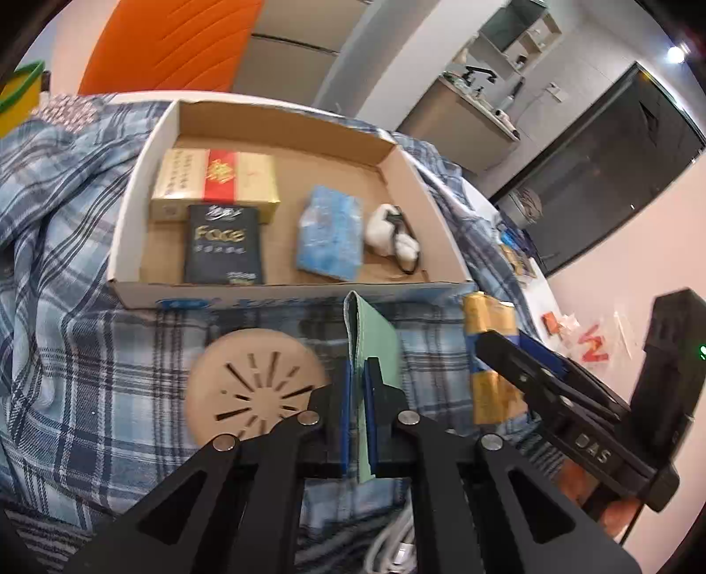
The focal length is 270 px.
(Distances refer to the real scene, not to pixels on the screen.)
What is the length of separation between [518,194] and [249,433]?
2.502 m

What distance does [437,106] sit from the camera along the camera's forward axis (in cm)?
105.1

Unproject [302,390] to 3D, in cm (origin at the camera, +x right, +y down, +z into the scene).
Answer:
(-2.6, 5.0, 13.4)

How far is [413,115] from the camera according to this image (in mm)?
1160

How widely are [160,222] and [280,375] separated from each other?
0.418 ft

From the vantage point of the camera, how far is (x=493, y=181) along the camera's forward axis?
165.5cm

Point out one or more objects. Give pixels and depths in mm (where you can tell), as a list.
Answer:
- green cloth (373, 353)
- tray (146, 176): 123 mm
- round coaster (256, 389): 123 mm

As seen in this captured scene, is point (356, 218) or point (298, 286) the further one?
point (356, 218)

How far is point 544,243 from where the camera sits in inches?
102.30

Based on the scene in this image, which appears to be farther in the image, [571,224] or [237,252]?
[571,224]

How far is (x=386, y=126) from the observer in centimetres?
112.3

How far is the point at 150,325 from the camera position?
111 millimetres

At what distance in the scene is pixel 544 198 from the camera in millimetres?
2446

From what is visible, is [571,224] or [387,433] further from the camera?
[571,224]

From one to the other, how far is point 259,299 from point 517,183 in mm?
2087

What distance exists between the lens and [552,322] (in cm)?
37.1

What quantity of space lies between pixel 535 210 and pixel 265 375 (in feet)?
8.168

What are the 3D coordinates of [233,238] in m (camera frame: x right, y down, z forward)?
(-0.068, -0.032, 0.143)
